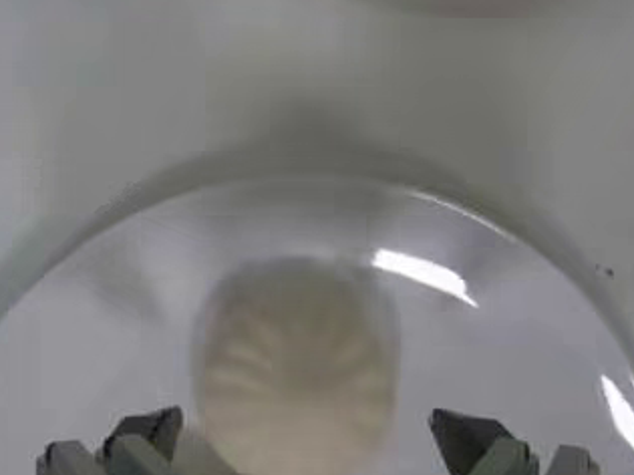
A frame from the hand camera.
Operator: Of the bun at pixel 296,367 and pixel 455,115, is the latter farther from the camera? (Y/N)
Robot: Y.
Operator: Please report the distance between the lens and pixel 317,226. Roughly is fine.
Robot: 26 cm.
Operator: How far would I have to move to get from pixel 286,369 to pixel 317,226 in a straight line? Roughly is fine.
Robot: 6 cm.
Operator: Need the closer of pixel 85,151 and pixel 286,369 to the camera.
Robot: Pixel 286,369.
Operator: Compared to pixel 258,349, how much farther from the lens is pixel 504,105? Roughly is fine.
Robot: 8 cm.
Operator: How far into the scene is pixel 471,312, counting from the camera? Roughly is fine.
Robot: 28 cm.
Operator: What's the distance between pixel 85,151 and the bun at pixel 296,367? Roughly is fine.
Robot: 13 cm.
